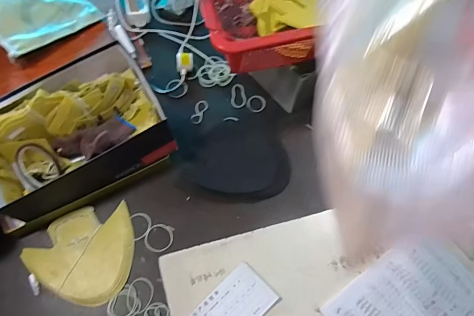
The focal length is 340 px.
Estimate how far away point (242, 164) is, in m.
0.713
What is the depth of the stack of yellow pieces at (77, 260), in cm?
64.9
